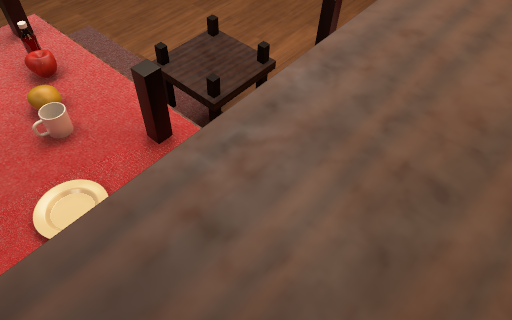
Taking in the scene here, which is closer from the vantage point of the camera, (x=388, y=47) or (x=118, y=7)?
(x=388, y=47)

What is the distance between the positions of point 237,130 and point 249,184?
55mm

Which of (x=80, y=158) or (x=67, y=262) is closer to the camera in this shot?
(x=67, y=262)

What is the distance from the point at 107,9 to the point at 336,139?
341.4 centimetres

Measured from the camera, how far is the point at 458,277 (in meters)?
0.25

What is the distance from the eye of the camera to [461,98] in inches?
14.08

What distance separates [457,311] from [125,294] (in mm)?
197

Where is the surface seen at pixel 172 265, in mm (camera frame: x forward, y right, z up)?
(244, -52, -66)

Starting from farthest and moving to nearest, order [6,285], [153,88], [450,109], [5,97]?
[5,97]
[153,88]
[450,109]
[6,285]

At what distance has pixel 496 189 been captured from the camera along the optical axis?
0.29 m

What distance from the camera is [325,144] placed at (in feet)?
1.03

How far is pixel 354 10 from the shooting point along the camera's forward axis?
3.38m

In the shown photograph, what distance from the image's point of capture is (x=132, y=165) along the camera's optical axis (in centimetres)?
120.9

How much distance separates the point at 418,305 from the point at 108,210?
20.7 centimetres

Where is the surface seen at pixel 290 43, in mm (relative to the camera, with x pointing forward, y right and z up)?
(3021, 266, 898)

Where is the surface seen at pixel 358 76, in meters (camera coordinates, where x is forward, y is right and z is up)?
(0.373, 0.097, 0.079)

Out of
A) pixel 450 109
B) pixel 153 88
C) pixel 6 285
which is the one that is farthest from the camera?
pixel 153 88

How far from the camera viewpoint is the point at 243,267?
245mm

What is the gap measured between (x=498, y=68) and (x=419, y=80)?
8.9cm

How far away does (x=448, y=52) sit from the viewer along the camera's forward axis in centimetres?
40.4

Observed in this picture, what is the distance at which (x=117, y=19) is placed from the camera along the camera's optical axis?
3142 mm

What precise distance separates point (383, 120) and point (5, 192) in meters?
1.16
